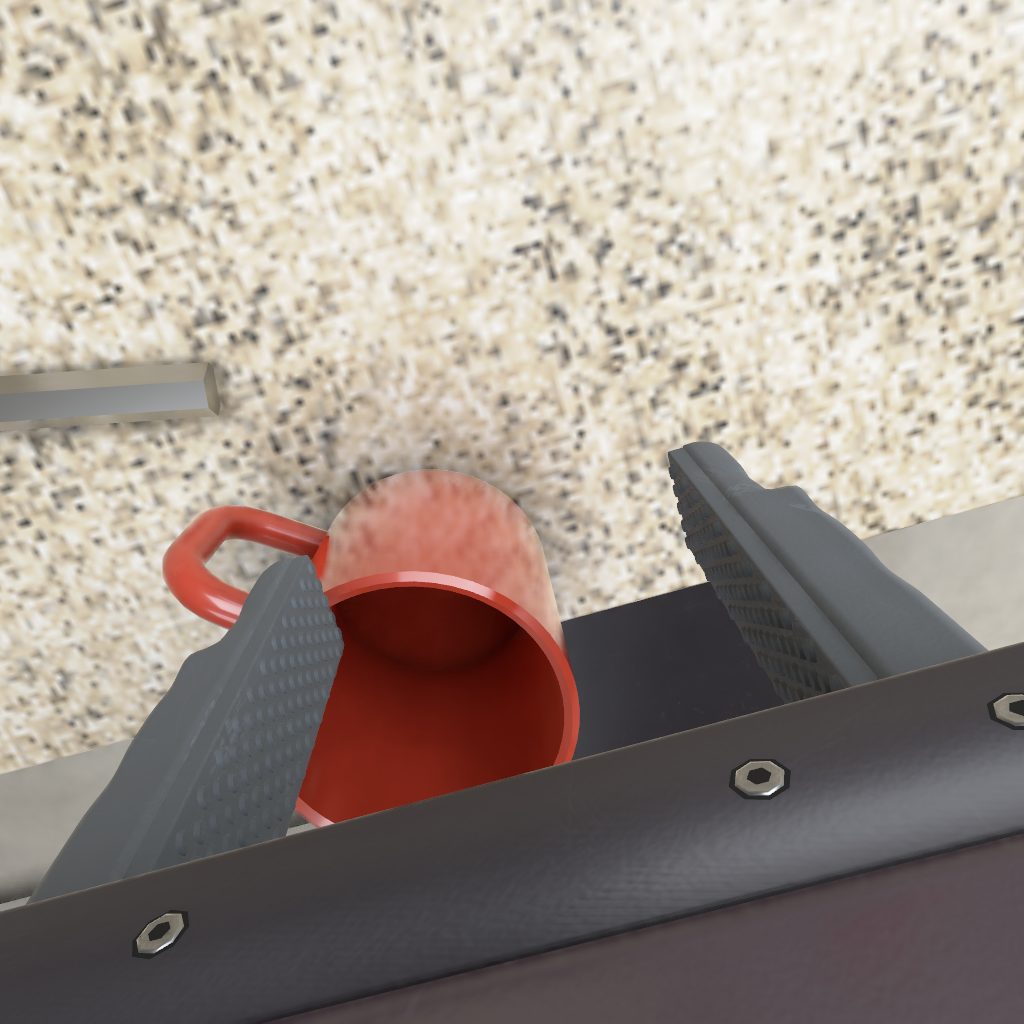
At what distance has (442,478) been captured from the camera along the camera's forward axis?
0.279 metres

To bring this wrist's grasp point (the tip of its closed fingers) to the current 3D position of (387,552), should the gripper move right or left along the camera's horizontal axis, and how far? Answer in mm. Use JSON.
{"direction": "left", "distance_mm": 30}

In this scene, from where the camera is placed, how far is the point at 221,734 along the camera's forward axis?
0.399ft

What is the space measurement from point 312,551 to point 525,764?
9.7cm

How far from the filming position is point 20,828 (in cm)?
127.8

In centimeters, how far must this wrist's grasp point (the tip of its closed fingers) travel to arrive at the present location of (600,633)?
75.6

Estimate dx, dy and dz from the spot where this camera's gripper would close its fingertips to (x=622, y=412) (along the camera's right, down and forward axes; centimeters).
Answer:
(4.1, -4.3, 10.3)

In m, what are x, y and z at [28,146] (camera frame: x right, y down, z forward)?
(-0.147, -0.111, 0.254)

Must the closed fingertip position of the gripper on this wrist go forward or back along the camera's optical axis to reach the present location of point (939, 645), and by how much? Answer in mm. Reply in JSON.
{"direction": "back", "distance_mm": 94}

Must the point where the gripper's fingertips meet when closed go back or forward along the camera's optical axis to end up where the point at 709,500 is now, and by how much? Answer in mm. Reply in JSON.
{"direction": "back", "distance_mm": 38}

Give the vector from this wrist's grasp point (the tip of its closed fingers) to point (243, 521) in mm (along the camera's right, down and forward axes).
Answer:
(-81, -6, 76)

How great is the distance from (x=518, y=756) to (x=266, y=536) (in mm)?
105

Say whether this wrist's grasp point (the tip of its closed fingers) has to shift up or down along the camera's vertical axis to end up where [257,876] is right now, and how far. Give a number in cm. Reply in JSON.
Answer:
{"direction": "down", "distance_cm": 2.3}

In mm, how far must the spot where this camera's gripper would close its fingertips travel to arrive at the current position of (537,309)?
118

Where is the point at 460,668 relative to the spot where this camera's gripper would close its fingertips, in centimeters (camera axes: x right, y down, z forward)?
(-1.7, 5.0, 12.7)

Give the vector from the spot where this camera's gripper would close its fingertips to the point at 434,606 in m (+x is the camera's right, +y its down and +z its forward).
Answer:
(-0.026, 0.026, 0.119)

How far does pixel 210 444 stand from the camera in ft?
0.942

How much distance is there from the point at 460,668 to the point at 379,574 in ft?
0.389

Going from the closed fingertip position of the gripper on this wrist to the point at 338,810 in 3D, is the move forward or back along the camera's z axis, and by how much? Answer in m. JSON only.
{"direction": "forward", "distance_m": 0.047}

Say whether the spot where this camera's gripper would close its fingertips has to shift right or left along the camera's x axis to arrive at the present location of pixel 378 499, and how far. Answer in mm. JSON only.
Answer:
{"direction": "left", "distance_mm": 40}
